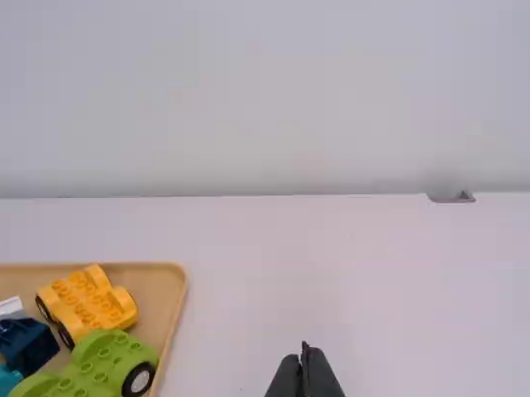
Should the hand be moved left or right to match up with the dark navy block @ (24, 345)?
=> left
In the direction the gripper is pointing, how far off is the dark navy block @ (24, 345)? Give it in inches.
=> 6in
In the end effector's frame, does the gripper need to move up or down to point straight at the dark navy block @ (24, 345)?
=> down
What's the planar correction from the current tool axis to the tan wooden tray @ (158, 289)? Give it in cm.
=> 15cm left, 15cm down
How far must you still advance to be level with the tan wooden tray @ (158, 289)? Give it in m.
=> 0.25m
